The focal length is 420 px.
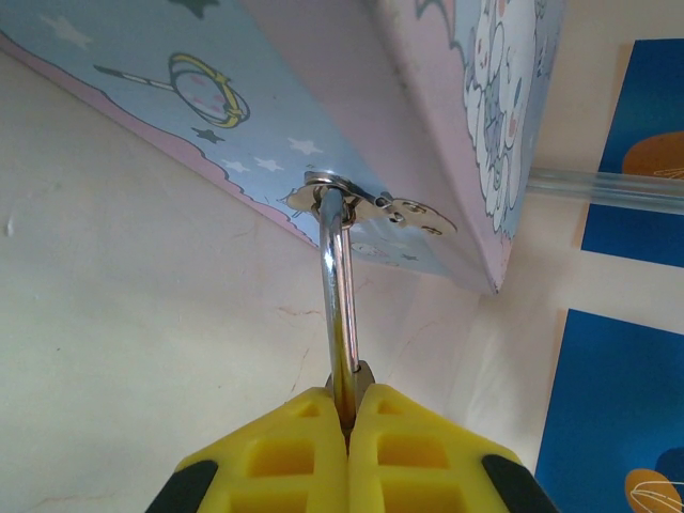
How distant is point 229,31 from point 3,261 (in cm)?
6.8

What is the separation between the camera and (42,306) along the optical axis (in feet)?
0.29

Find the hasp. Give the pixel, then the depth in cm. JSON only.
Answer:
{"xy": [369, 203], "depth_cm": 8.6}

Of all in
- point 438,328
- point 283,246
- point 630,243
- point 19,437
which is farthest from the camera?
point 630,243

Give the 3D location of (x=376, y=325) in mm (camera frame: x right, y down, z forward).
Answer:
(22, 46, 270)

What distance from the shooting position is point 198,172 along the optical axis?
11.4 cm

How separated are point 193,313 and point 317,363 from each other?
9.3 cm

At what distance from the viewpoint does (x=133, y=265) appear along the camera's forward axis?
106 millimetres

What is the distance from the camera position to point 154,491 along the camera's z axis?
0.416 feet

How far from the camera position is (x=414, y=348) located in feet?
1.19

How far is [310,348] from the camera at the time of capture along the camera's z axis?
197 millimetres

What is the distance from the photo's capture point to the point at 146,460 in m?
0.12

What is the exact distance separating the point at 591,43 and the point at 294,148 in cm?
64.1

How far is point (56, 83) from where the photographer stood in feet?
0.27

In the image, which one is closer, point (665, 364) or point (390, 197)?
point (390, 197)

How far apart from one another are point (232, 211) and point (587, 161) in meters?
0.76

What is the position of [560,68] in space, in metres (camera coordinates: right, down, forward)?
(0.313, -0.267, 0.599)

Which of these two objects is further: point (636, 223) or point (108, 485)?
point (636, 223)
